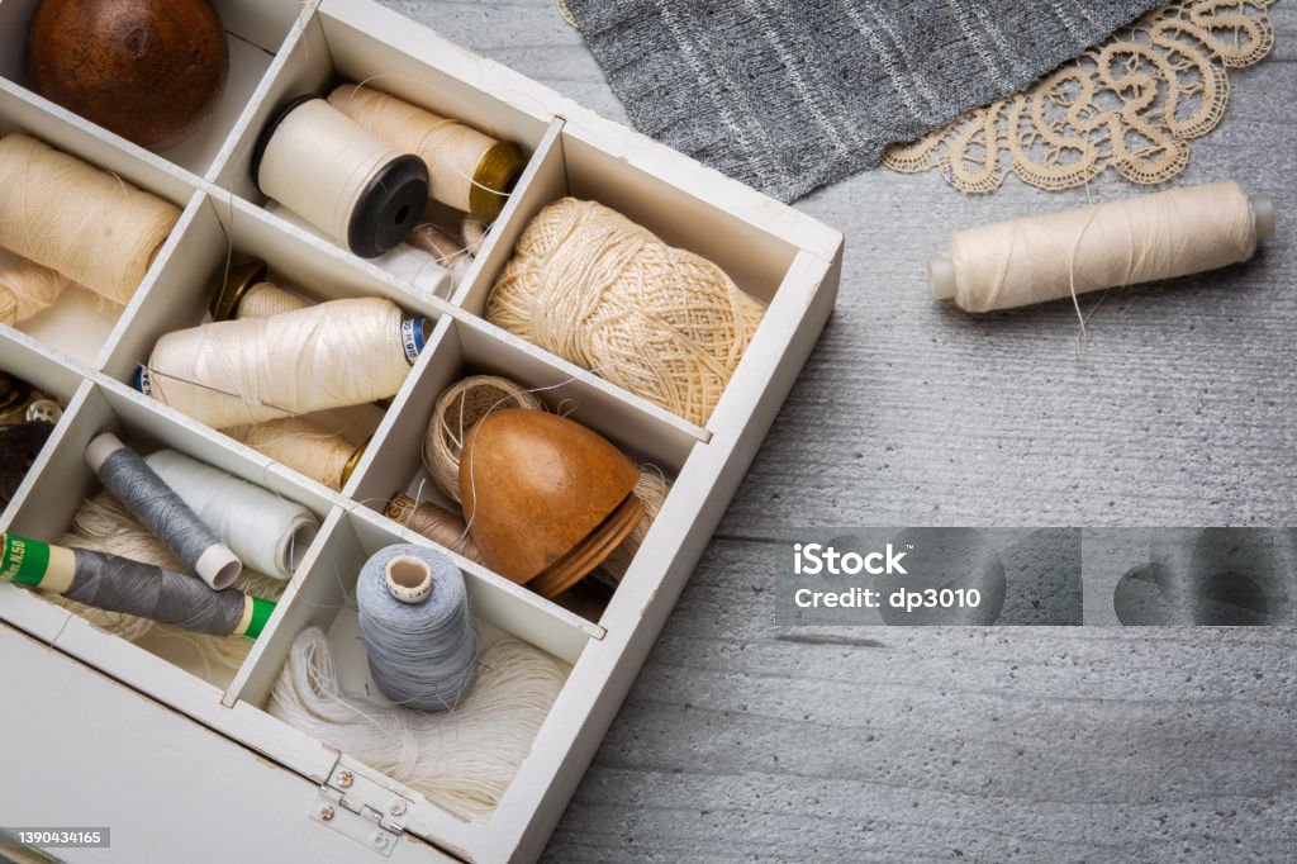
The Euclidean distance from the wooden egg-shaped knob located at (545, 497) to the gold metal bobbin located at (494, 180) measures 79 mm.
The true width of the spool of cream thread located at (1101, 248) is 19 mm.
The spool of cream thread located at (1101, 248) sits 483 mm from the camera.
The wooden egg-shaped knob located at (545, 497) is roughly 39 mm across.
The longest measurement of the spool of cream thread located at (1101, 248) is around 83 mm.
